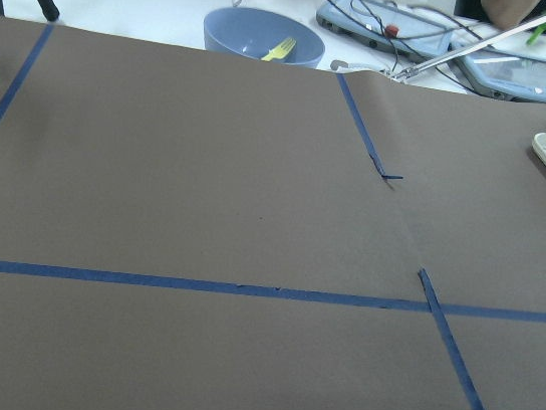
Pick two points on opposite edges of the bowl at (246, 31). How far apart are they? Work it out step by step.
Real size ≈ 19.9 cm
Edges: (204, 24), (323, 46)
Size in pixels = sqrt((323 - 204)^2 + (46 - 24)^2) = 121 px
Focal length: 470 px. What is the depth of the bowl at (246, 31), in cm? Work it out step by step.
Depth = focal length * real size / size in pixels = 470 * 19.9 / 121 = 77.3 cm
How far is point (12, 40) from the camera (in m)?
0.573
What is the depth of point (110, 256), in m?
0.363
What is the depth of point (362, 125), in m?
0.592
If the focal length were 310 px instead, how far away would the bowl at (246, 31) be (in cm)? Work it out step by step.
Depth = focal length * real size / size in pixels = 310 * 19.9 / 121 = 51.0 cm
